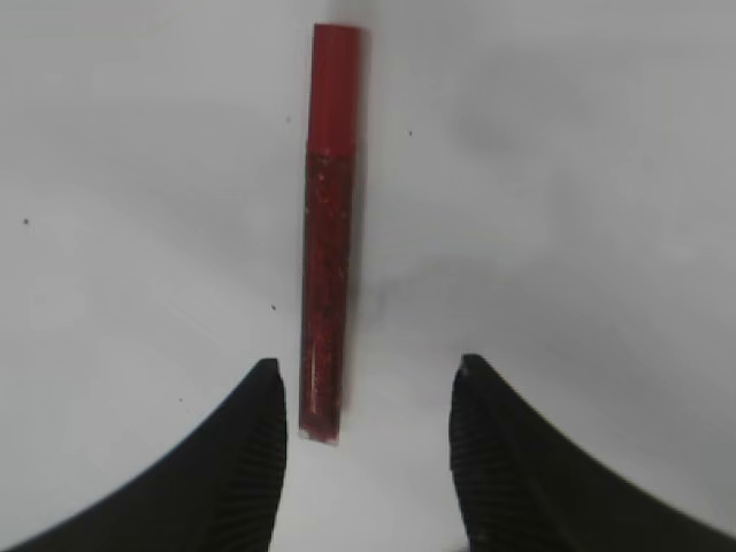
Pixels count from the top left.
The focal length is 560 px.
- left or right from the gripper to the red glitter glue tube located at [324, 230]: left
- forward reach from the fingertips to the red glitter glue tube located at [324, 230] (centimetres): 5.1
